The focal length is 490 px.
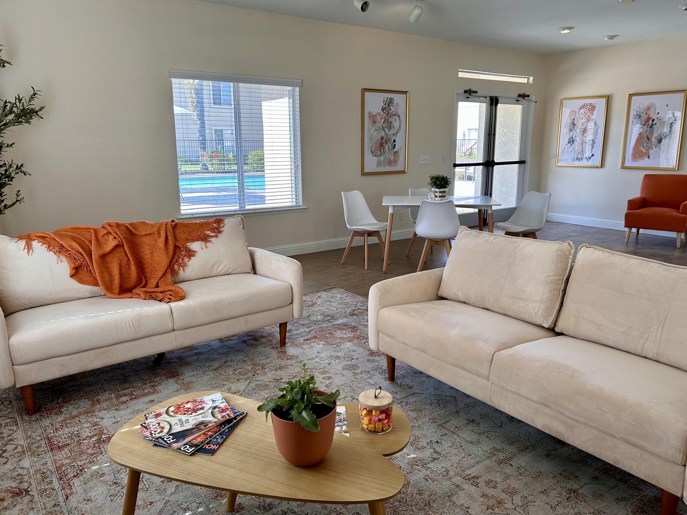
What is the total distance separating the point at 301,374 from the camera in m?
2.87

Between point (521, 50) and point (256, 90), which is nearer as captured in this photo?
point (256, 90)

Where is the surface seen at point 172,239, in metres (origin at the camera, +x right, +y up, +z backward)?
(-1.15, 0.12, -3.30)

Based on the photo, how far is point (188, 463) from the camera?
57.4 inches

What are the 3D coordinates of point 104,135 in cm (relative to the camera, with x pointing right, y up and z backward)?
(-222, 113, -455)

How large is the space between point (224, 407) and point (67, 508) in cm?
70

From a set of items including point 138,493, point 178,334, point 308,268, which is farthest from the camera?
point 308,268

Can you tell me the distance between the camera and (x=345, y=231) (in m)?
6.44

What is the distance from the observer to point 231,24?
5.09m

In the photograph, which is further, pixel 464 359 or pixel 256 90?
pixel 256 90

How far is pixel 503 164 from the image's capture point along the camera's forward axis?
8.34m

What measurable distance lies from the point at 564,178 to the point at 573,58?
1.94 metres

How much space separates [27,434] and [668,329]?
2819 mm

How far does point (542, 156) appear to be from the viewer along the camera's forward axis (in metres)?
8.70

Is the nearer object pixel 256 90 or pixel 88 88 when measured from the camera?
pixel 88 88

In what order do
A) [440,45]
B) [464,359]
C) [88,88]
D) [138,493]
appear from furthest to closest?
[440,45] → [88,88] → [464,359] → [138,493]

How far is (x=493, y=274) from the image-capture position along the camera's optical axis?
2.63 metres

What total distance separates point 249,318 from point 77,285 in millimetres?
1031

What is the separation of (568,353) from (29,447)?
2.36 meters

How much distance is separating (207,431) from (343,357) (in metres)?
1.55

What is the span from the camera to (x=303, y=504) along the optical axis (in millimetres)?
1794

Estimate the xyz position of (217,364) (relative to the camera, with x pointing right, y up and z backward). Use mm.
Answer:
(-777, -659, -3021)

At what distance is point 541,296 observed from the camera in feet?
7.86
